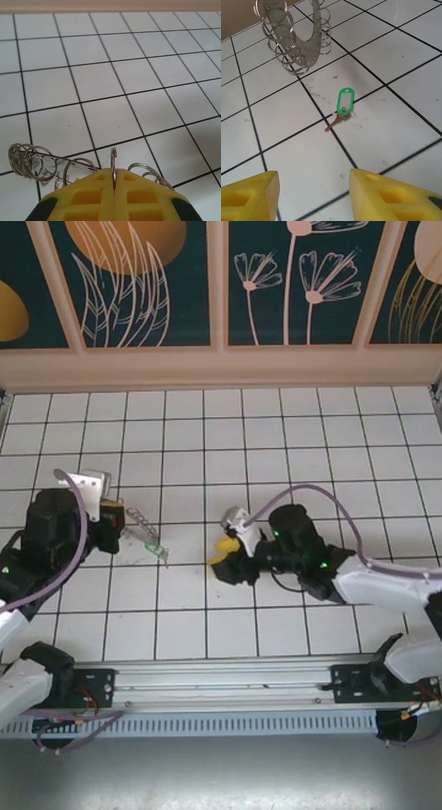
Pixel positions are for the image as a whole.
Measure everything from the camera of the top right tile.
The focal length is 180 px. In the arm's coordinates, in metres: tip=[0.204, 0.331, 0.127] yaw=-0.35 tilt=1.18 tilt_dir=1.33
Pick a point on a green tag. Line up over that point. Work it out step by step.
Green tag: pixel (345, 97)
Going straight down, the gripper lands at: (343, 220)
Gap right in the image ≈ 0.023 m
Gap up in the image ≈ 0.153 m
Image right, in the arm's axes = (cos(yaw), sin(yaw)) = (cos(-0.35), sin(-0.35)) = (0.939, -0.343)
Image up, in the arm's axes = (-sin(yaw), cos(yaw)) = (0.343, 0.939)
Move = gap right × image right + gap up × image up = 0.023 × (0.939, -0.343) + 0.153 × (0.343, 0.939) = (0.074, 0.136) m
Goal = tip + move = (0.204, 0.331) + (0.074, 0.136) = (0.278, 0.467) m
Length of the move = √(0.074² + 0.136²) = 0.155 m
Lined up to begin with (within 0.02 m)? 0.155 ≥ 0.02, so no
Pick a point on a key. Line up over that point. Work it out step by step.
Key: pixel (336, 122)
Going straight down, the gripper lands at: (343, 220)
Gap right in the image ≈ 0.005 m, after correcting for the viewing angle (in raw pixels, the point is left of the landing spot)
Gap up in the image ≈ 0.115 m
Image right, in the arm's axes = (cos(yaw), sin(yaw)) = (cos(-0.35), sin(-0.35)) = (0.939, -0.343)
Image up, in the arm's axes = (-sin(yaw), cos(yaw)) = (0.343, 0.939)
Move = gap right × image right + gap up × image up = 0.005 × (0.939, -0.343) + 0.115 × (0.343, 0.939) = (0.044, 0.106) m
Goal = tip + move = (0.204, 0.331) + (0.044, 0.106) = (0.248, 0.437) m
Length of the move = √(0.044² + 0.106²) = 0.115 m
Lined up to begin with (within 0.02 m)? 0.115 ≥ 0.02, so no
